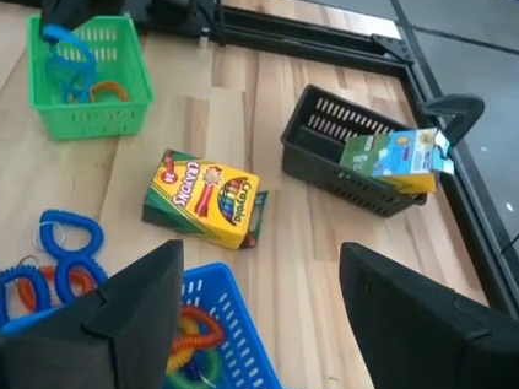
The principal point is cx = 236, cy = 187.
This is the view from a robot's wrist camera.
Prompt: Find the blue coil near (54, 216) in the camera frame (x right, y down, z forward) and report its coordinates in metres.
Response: (-0.154, 0.025, 0.344)

